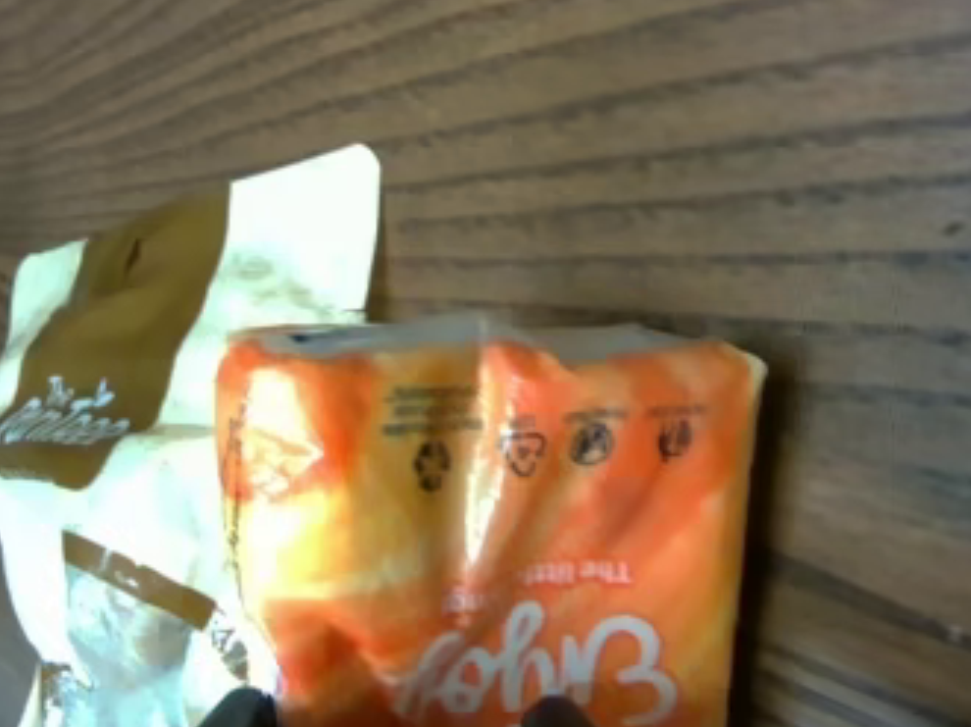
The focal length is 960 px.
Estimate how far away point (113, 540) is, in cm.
16.1
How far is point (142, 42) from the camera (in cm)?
20.9
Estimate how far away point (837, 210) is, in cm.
9.8
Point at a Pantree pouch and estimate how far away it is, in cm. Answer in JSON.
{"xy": [486, 478], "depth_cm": 8.6}
